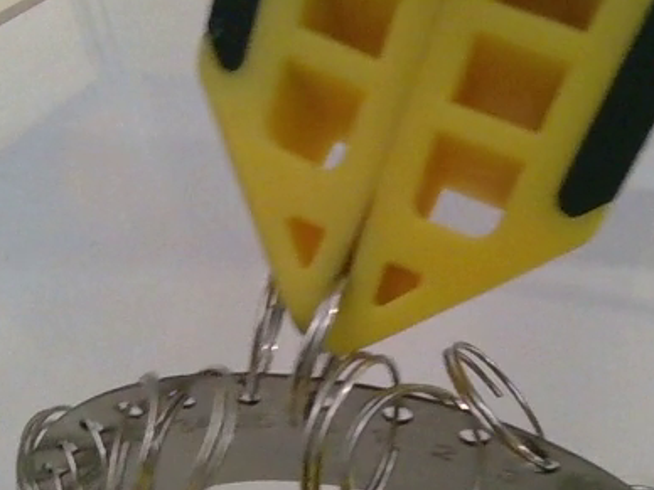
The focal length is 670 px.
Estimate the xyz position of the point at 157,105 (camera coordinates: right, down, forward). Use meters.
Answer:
(-0.122, -0.100, 0.497)

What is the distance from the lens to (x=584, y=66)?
0.069m

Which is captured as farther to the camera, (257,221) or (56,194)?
(56,194)

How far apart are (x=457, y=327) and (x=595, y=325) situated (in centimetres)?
6.3

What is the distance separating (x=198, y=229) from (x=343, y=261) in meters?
0.302

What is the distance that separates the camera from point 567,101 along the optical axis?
0.070m

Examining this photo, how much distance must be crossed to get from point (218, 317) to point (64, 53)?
0.371m

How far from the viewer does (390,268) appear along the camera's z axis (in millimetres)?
82

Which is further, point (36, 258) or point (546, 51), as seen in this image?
point (36, 258)

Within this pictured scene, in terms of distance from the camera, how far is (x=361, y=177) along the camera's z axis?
79 millimetres

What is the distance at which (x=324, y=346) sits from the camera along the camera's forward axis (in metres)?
0.086

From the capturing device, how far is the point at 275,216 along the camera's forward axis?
0.084m

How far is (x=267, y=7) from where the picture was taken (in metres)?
0.078

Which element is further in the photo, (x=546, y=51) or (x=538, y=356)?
(x=538, y=356)

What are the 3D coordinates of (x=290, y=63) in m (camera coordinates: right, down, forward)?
(-0.004, -0.021, 0.079)

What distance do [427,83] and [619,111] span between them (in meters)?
0.021

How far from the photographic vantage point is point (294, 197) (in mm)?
83
